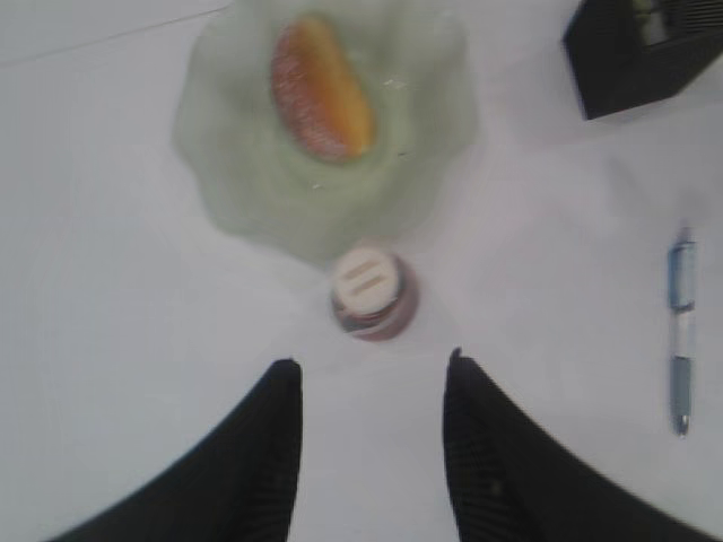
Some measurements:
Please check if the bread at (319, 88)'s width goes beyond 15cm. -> no
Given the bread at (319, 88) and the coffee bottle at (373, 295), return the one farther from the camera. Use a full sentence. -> As for the bread at (319, 88) and the coffee bottle at (373, 295), the farther away is the bread.
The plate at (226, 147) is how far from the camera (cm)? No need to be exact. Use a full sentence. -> Seen from the camera, the plate at (226, 147) lies at a depth of 43cm.
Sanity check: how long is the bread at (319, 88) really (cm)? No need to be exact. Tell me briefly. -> End to end, the bread at (319, 88) spans about 11cm.
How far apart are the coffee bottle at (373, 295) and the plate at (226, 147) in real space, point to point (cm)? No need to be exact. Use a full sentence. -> distance from the coffee bottle at (373, 295) to the plate at (226, 147) is roughly 22cm
